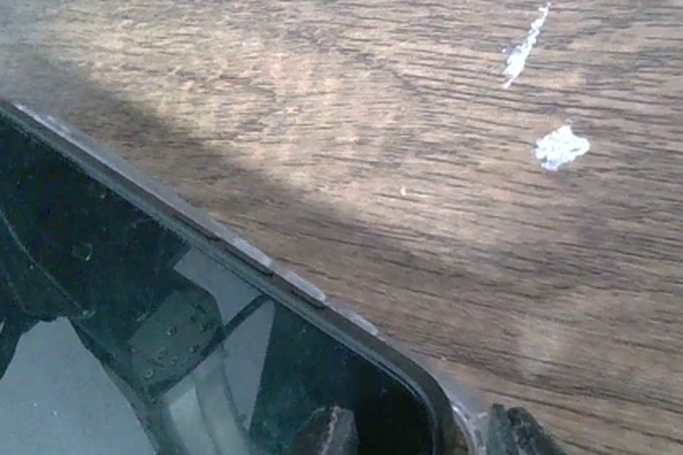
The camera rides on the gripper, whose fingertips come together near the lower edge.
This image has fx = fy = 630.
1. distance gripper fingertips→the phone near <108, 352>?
~0.065 m
